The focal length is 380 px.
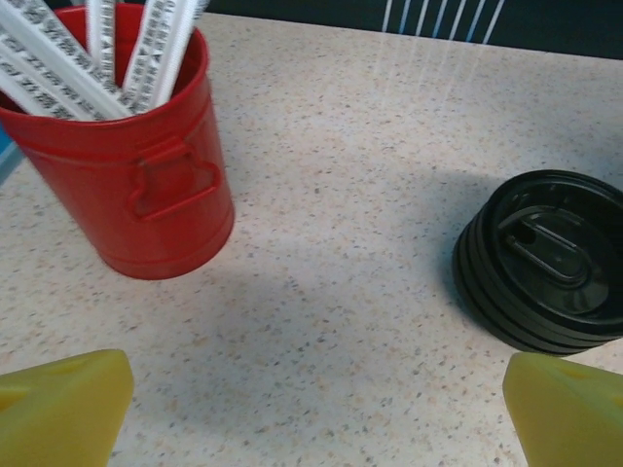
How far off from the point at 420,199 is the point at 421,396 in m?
0.136

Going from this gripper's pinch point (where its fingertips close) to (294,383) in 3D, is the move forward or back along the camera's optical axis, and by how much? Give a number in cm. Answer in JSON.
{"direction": "forward", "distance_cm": 10.2}

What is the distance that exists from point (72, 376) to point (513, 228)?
202mm

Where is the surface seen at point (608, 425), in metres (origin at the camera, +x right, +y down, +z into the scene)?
(0.049, 0.032, 0.062)

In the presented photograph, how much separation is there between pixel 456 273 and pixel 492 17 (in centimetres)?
32.1

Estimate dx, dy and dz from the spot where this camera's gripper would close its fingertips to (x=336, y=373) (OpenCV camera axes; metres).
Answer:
(0.012, 0.040, 0.107)

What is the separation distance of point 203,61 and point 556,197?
19.2cm

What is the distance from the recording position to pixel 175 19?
0.532 ft

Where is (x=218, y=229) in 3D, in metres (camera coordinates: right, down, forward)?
(-0.056, -0.002, 0.228)

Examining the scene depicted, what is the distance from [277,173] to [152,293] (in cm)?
12.1

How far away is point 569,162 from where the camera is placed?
0.303 meters

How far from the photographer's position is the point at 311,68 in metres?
0.366

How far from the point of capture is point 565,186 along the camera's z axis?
7.91 inches

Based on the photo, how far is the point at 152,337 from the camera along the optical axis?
207 millimetres

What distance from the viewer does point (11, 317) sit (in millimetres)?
210

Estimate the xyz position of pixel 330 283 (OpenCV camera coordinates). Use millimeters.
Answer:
(12, 31, 231)

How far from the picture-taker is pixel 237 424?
7.21 inches

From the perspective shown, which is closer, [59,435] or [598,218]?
[59,435]

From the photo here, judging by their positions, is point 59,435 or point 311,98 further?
point 311,98

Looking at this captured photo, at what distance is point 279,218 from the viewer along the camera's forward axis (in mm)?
258

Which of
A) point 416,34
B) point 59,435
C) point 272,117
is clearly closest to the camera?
point 59,435

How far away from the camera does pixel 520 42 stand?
405 mm

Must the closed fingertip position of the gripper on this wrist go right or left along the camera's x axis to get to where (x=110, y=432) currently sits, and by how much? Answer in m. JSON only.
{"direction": "left", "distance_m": 0.048}

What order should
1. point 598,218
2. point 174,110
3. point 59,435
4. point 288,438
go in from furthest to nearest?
point 598,218 → point 288,438 → point 174,110 → point 59,435

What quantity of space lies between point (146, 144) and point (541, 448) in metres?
0.158

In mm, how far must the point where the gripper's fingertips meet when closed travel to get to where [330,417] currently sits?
110

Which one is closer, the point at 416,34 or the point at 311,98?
the point at 311,98
